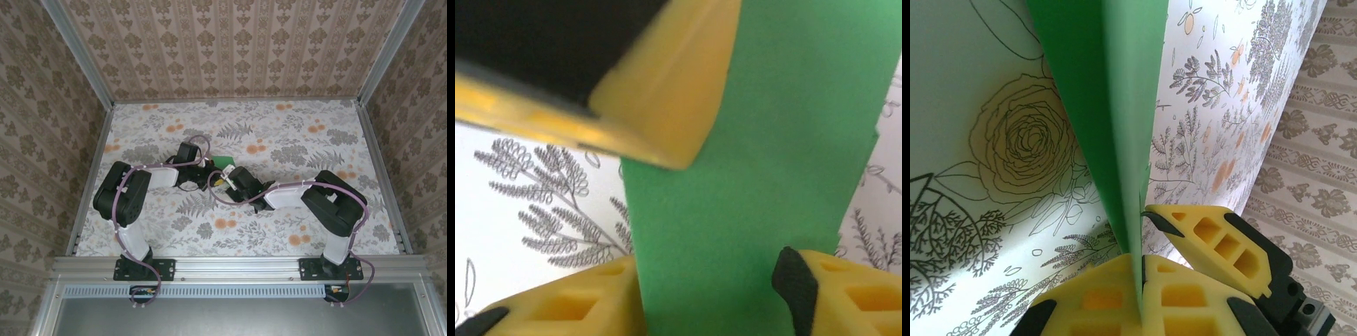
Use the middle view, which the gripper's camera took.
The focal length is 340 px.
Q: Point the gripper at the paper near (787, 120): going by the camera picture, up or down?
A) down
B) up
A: B
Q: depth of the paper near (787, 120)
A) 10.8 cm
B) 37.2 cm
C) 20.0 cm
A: A
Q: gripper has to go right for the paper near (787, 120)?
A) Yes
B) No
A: A
